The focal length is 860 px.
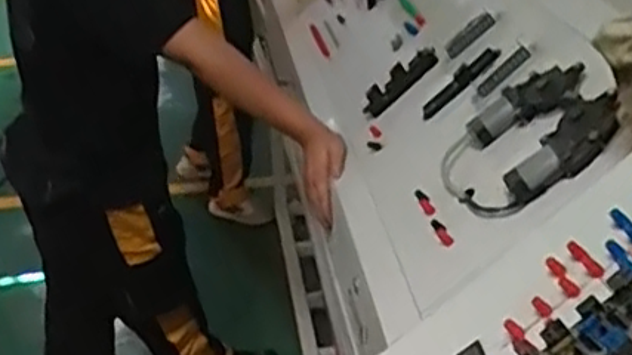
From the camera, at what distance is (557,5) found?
128.6 centimetres

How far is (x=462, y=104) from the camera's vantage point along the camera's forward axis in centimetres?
122.3

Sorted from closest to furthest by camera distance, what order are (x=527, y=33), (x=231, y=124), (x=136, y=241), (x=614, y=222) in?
(x=614, y=222), (x=527, y=33), (x=136, y=241), (x=231, y=124)

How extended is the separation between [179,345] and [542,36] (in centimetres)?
120.9

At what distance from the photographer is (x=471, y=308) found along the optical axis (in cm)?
86.2

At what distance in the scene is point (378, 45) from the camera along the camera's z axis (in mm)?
1525

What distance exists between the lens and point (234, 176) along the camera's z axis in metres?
2.984

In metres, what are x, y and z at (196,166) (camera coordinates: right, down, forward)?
(-0.411, -0.038, 2.924)

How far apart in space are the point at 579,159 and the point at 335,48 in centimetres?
85.1

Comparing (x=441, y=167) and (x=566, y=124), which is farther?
(x=441, y=167)

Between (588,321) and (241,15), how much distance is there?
87.31 inches

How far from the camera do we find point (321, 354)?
7.180ft

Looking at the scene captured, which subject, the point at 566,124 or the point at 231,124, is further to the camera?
the point at 231,124

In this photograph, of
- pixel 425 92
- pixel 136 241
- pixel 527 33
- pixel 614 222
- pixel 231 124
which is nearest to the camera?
pixel 614 222

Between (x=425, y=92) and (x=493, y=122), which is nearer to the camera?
(x=493, y=122)

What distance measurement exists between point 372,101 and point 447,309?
0.543 metres

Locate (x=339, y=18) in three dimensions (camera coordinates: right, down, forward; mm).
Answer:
(49, -330, 1781)

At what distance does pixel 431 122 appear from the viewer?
1.257 metres

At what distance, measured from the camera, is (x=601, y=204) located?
806mm

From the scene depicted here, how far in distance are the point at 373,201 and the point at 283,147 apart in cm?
144.7

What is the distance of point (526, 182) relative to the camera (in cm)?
96.9

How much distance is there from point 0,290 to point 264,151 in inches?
37.00

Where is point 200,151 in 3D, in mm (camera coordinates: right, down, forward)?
(-392, -88, 2897)
